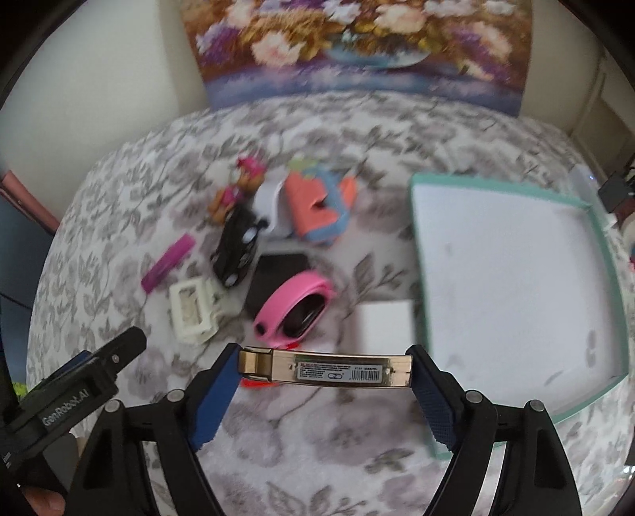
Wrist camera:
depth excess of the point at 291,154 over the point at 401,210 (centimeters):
4.6
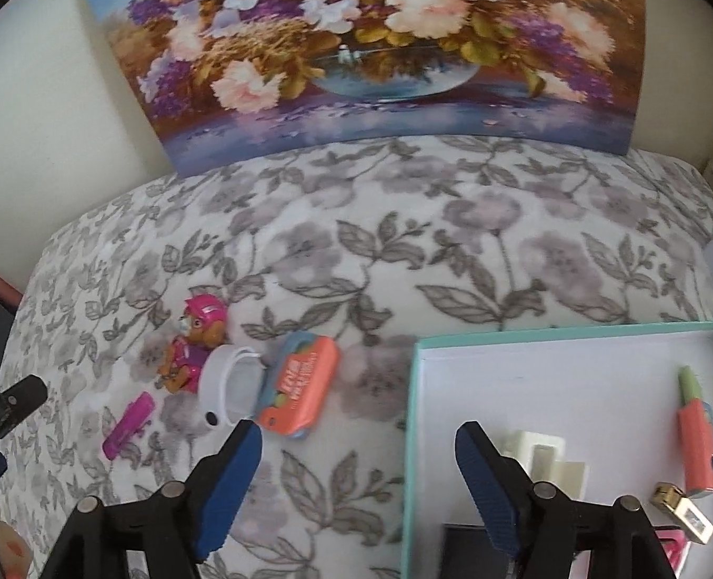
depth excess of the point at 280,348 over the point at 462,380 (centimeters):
4.1
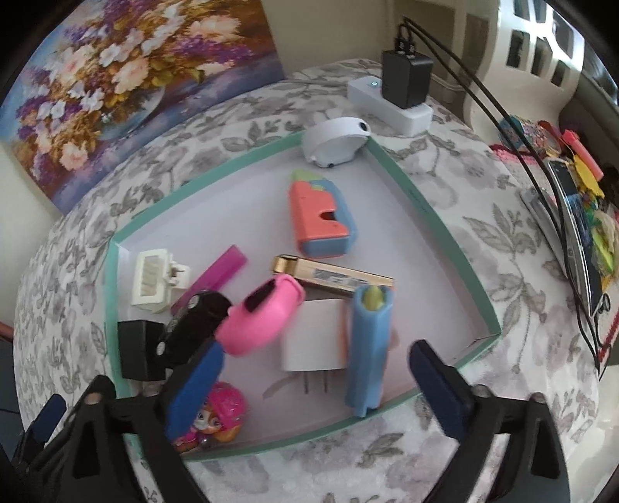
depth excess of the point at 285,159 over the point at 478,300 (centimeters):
8.5
